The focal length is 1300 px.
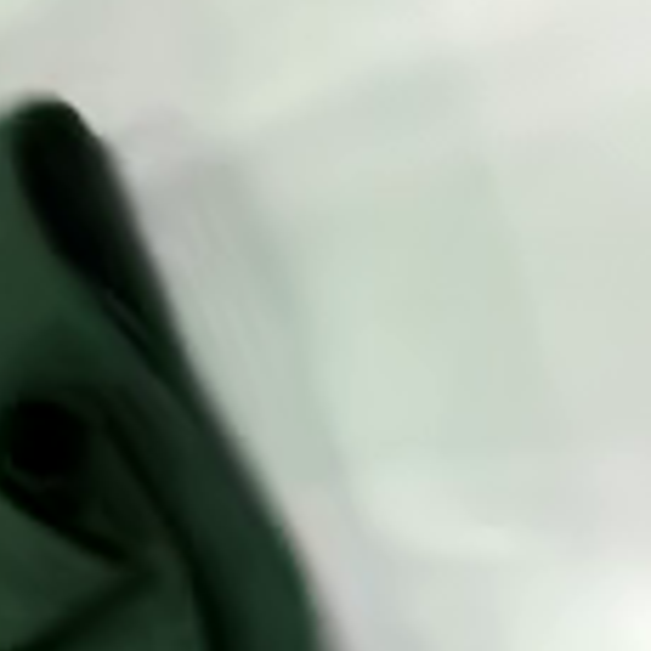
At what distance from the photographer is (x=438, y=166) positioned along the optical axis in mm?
188

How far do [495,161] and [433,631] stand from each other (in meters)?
0.081

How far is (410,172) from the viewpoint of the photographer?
0.191 m

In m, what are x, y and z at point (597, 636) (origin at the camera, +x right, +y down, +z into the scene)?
(0.042, 0.048, 0.199)

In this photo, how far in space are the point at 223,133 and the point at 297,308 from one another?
0.097 ft

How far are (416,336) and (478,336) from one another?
1.0 cm

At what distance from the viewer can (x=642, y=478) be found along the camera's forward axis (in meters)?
0.186

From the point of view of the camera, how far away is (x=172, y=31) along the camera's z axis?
8.13 inches

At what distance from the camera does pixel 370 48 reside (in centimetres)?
18.8

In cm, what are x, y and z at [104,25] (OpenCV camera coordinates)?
(-3.6, -4.8, 21.4)

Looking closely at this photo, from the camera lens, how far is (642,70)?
169 millimetres

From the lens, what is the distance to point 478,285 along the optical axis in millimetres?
191

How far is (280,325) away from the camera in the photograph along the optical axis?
214mm

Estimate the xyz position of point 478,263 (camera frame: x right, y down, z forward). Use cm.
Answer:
(2.1, -0.9, 19.0)

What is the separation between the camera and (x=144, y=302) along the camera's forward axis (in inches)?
8.97

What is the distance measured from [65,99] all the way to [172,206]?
0.028 meters

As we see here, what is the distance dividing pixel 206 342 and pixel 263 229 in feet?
0.085

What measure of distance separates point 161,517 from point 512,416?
0.071m
